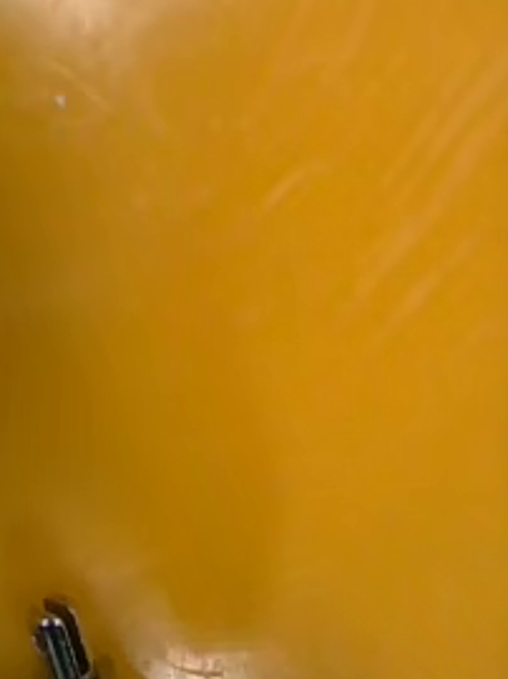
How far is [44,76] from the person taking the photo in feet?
0.311

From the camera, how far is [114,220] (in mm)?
101

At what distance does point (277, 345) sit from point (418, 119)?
0.028 m

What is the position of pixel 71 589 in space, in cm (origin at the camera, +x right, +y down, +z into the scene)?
(-2.1, 2.9, 11.2)

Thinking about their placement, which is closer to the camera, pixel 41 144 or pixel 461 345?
pixel 41 144

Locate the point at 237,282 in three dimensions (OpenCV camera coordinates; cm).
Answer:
(-0.2, -0.6, 10.7)

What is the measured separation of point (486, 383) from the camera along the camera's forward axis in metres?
0.120

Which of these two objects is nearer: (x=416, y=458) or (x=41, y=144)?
(x=41, y=144)

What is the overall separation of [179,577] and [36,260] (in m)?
0.042

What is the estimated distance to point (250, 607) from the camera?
0.120m

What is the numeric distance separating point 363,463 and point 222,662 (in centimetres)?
3.0

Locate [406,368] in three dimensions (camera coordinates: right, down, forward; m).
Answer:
(0.017, 0.003, 0.116)

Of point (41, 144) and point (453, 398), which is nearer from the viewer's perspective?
point (41, 144)

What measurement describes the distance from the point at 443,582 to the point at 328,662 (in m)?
0.018

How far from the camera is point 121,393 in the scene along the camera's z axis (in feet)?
0.351

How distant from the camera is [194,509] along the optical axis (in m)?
0.114

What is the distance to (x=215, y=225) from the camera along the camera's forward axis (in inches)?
4.11

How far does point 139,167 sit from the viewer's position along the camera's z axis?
100 mm

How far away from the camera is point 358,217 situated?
109 mm

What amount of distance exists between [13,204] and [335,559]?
58 millimetres
